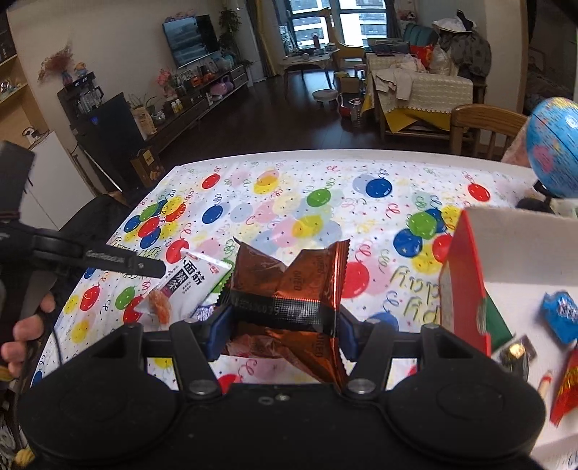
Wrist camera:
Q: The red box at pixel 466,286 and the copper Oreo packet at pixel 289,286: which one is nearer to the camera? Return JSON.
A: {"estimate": "copper Oreo packet"}
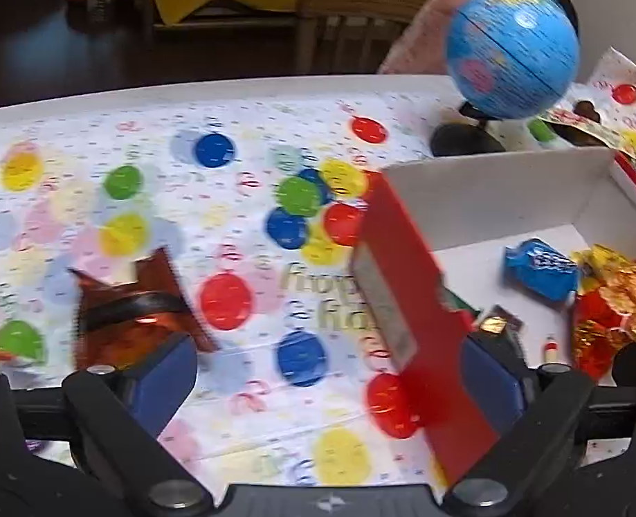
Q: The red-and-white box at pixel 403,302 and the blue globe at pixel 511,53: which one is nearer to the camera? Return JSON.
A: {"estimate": "red-and-white box"}
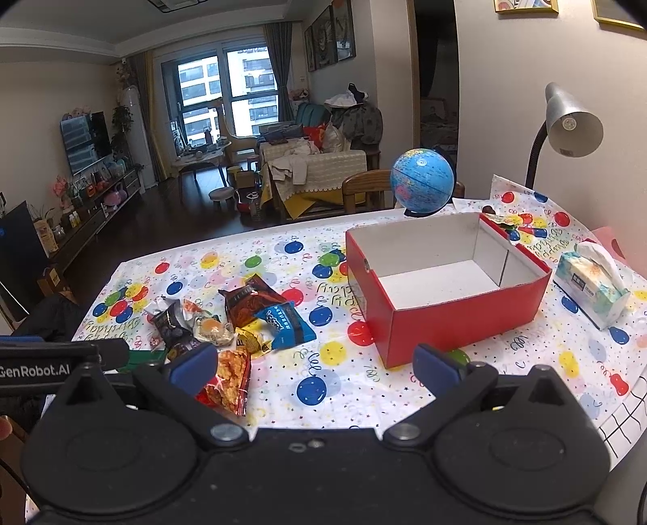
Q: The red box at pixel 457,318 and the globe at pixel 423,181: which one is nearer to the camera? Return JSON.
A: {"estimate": "red box"}
